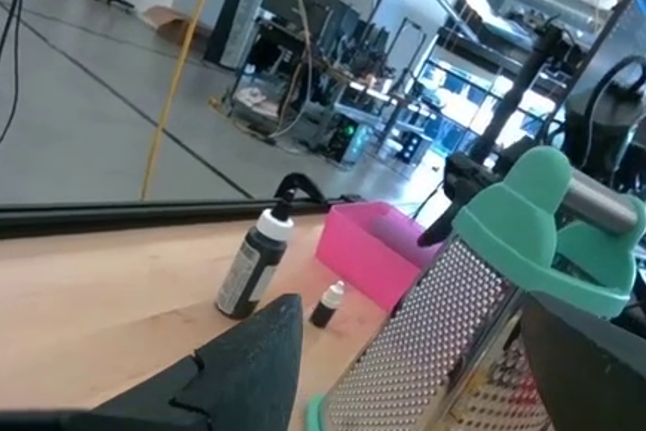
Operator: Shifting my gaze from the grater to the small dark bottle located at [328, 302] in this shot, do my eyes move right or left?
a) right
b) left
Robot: b
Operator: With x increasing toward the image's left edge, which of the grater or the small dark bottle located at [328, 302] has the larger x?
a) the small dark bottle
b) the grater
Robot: a
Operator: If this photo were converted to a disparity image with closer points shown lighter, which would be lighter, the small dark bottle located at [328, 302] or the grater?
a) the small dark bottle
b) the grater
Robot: b
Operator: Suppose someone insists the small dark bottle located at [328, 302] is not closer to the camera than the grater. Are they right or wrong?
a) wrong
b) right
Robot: b
